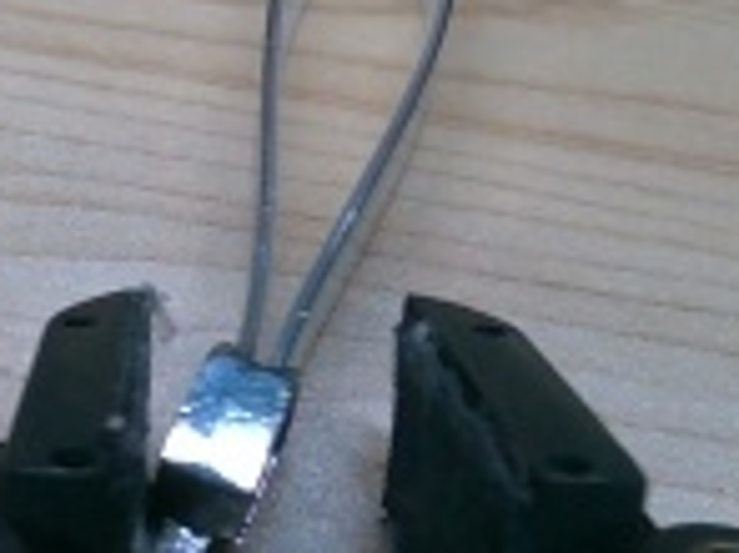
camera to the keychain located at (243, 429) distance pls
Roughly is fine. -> 0.09 meters
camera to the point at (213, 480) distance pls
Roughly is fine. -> 0.09 meters
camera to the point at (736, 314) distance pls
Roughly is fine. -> 0.13 meters
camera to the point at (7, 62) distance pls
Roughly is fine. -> 0.14 meters
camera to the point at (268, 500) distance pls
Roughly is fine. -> 0.11 meters
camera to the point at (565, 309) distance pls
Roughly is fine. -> 0.13 meters
